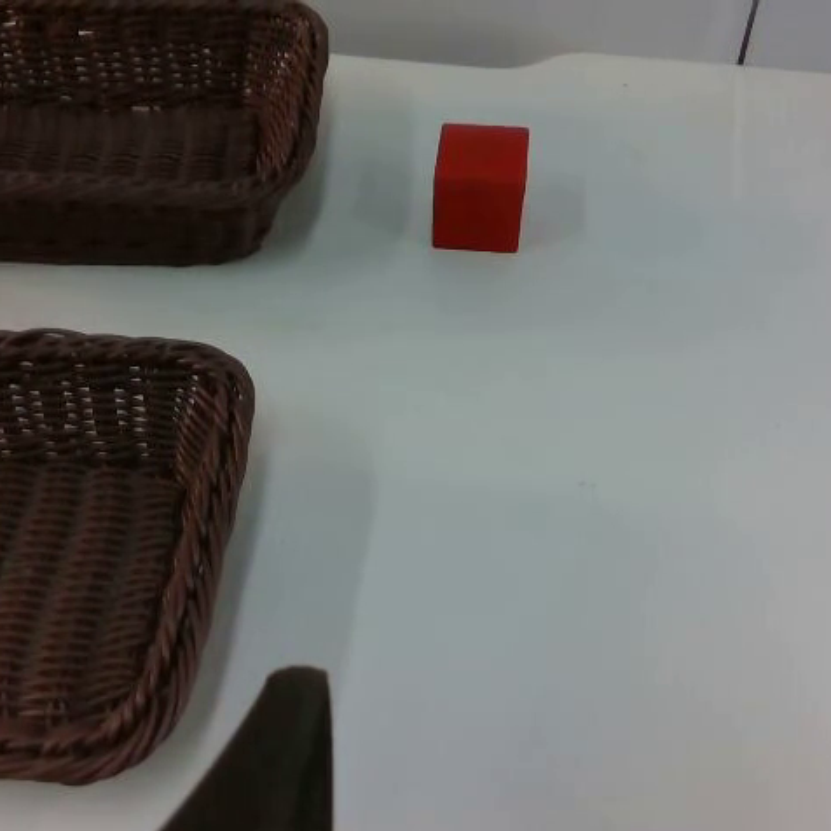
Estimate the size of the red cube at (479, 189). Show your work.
True size ≈ 6.7 cm
Edges: (476, 251), (483, 127)
Size in pixels = √((483 − 476)² + (251 − 127)²) = 124 px
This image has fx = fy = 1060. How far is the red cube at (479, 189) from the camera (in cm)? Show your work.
Depth = focal length × true size ÷ size in pixels = 1060 × 6.7 ÷ 124 = 57.3 cm
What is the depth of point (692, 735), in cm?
41.0
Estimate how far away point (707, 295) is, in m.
0.57
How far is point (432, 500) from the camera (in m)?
0.49
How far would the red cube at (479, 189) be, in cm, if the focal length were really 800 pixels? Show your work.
Depth = focal length × true size ÷ size in pixels = 800 × 6.7 ÷ 124 = 43.2 cm
